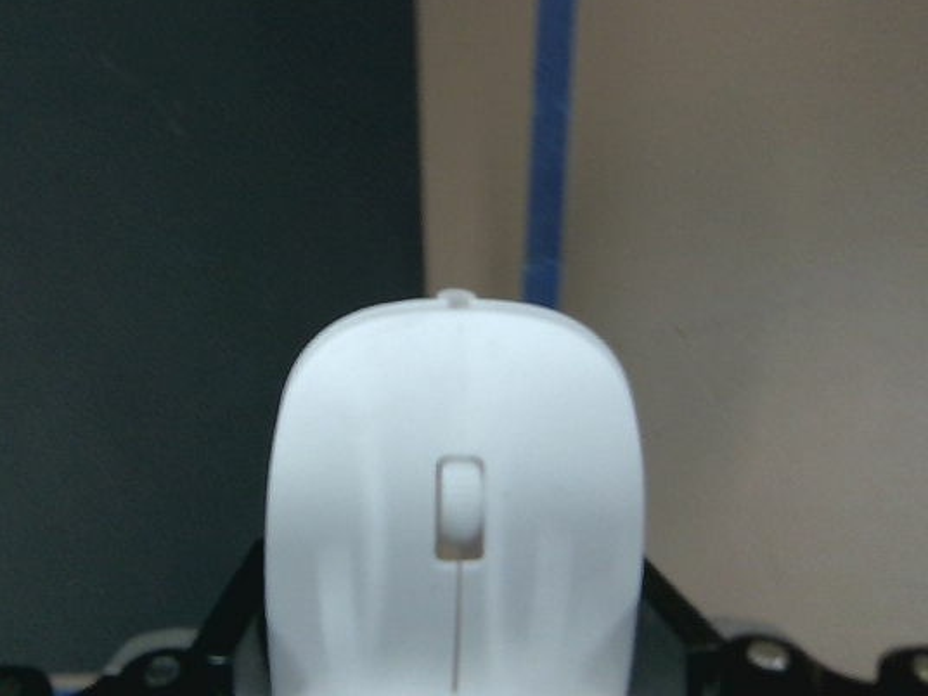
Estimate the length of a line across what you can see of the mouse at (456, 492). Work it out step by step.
True size ≈ 5.6 cm
Endpoints: (267, 492), (643, 492)
Apparent size = 643 − 267 = 376 px
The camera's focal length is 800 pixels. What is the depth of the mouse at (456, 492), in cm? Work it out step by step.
Depth = focal length × true size ÷ apparent size = 800 × 5.6 ÷ 376 = 11.9 cm
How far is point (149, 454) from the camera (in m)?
0.21
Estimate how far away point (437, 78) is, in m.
0.20
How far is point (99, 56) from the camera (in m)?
0.20
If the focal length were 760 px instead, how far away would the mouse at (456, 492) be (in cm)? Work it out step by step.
Depth = focal length × true size ÷ apparent size = 760 × 5.6 ÷ 376 = 11.3 cm
